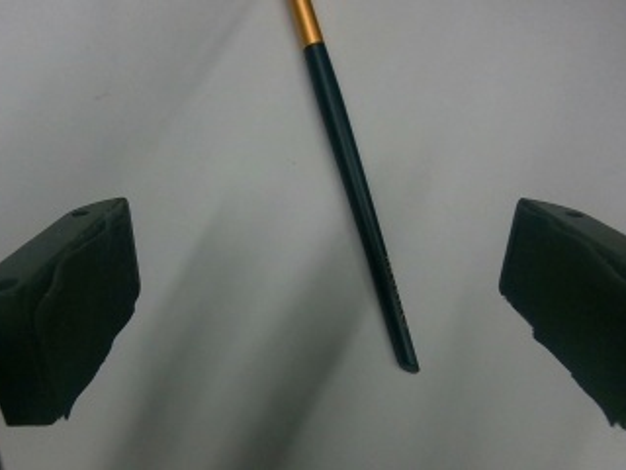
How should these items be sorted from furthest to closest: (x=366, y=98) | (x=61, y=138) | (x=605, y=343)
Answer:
(x=366, y=98)
(x=61, y=138)
(x=605, y=343)

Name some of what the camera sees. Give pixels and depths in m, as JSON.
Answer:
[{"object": "handle", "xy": [353, 185], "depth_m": 0.140}]

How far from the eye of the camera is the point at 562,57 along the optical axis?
0.569 ft

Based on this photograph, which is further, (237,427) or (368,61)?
(368,61)

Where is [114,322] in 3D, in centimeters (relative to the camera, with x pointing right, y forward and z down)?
(-3.9, 8.1, 1.7)

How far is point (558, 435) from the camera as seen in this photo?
0.499 feet

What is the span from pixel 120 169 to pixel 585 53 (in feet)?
0.604

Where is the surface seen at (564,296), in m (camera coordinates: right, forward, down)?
(0.048, 0.083, 0.012)

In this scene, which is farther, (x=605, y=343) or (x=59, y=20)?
(x=59, y=20)

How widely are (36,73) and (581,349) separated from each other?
15.5cm

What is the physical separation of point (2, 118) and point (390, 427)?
0.151 m

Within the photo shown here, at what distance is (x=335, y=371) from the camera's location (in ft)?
0.442

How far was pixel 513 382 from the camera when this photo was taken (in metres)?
0.150

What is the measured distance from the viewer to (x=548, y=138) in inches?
6.56

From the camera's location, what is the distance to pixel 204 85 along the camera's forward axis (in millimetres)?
135

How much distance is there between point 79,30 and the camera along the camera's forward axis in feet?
0.416

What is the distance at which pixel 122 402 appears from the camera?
11.8cm

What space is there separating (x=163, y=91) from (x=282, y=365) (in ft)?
0.307
